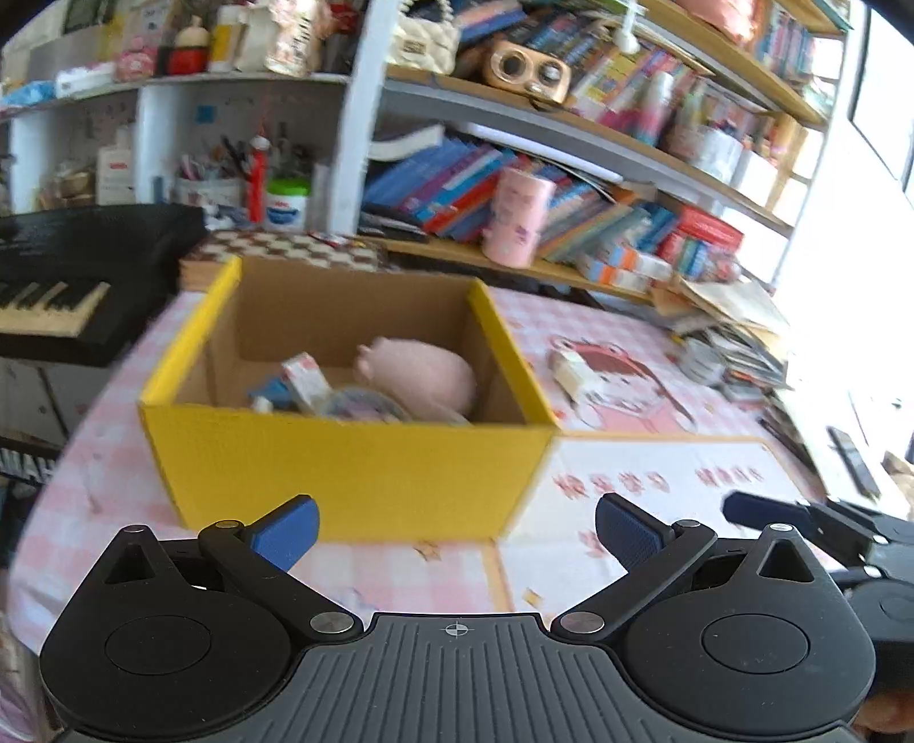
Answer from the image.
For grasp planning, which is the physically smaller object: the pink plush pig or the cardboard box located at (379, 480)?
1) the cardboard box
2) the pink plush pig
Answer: 2
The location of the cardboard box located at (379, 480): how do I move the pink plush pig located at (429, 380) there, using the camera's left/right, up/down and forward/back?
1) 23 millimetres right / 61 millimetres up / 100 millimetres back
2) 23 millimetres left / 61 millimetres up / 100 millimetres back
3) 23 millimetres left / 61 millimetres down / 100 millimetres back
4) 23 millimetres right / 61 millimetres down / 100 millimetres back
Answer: 3
